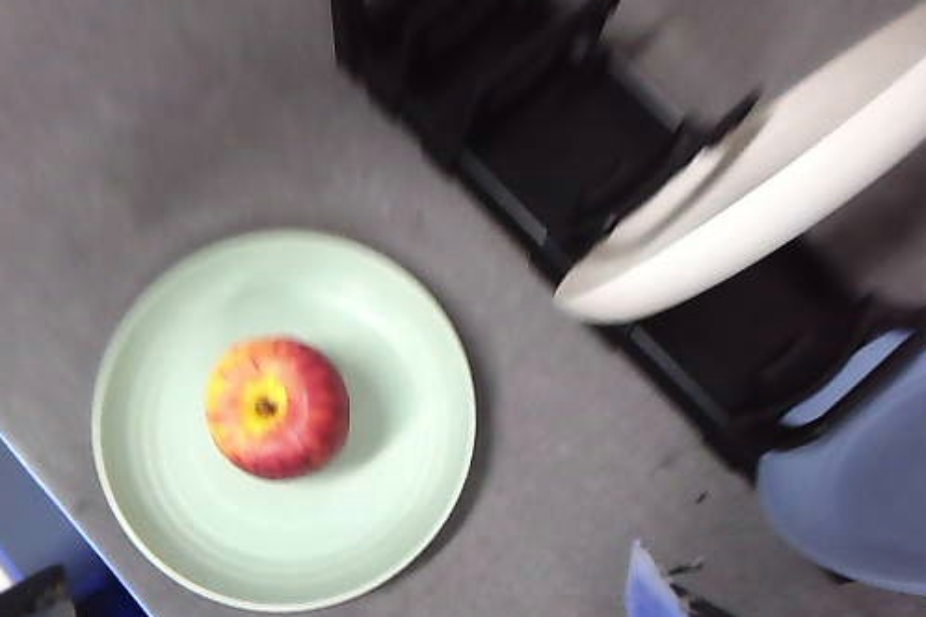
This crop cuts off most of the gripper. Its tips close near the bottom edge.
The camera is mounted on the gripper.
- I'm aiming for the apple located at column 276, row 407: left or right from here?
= left
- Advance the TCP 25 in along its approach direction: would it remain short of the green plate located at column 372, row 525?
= no
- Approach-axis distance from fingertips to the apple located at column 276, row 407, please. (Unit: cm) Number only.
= 25.2
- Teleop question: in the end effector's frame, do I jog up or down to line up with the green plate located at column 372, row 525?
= down
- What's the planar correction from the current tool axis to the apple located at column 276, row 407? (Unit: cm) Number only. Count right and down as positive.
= -3.7, 6.0
